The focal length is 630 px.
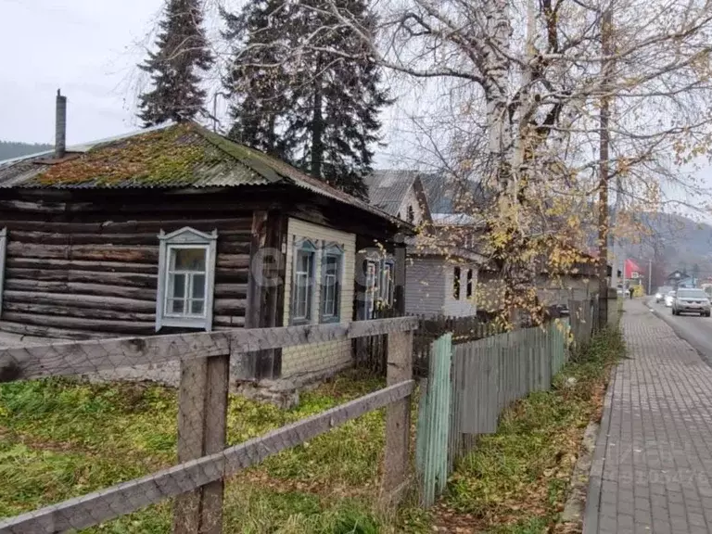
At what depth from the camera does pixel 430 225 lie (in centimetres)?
953

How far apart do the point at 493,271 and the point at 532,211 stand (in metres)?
1.58

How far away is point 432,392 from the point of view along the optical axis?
200 inches

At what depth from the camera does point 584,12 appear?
30.3ft

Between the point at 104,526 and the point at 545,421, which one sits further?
the point at 545,421

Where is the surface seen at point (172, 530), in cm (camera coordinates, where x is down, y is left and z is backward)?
(110, 76, -260)

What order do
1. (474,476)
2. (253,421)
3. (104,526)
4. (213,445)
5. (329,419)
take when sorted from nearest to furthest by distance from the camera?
(213,445) < (329,419) < (104,526) < (474,476) < (253,421)

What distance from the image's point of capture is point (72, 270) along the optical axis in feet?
36.5

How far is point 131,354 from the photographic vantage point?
2228 millimetres

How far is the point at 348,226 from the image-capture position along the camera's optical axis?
12559mm

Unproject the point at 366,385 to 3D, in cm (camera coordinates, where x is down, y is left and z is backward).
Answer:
(216, -19, -1154)

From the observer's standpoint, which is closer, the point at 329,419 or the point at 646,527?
the point at 329,419

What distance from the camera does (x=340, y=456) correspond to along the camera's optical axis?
255 inches

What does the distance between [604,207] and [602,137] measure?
3.32 feet

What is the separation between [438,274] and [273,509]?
2078 centimetres

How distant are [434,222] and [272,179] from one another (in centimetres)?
254

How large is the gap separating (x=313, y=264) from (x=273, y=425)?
344 cm

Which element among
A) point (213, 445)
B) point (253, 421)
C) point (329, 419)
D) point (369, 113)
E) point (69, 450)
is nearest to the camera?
point (213, 445)

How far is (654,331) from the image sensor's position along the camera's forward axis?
81.8ft

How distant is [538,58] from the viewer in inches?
357

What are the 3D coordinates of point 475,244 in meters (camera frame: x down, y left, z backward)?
(-0.38, -1.99, -10.64)

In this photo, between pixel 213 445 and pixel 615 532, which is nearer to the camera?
pixel 213 445

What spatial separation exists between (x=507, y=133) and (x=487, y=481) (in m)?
5.77
